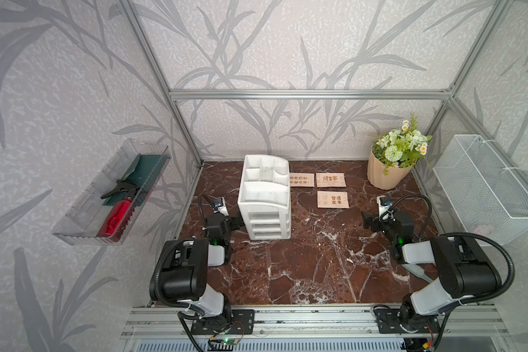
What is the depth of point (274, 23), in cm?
78.7
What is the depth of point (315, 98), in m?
1.009
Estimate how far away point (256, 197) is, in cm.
83.0
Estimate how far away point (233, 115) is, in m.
1.066
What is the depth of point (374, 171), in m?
1.041
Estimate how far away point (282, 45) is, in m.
0.840
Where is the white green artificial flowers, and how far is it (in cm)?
(402, 147), 84.2 cm
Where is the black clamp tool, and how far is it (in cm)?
(132, 189), 66.7 cm
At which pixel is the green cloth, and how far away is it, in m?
(143, 173), 0.744 m
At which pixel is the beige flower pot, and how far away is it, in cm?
(377, 178), 103.9 cm
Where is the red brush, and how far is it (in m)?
(117, 222), 0.591 m
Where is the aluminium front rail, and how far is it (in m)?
(345, 322), 0.763 m
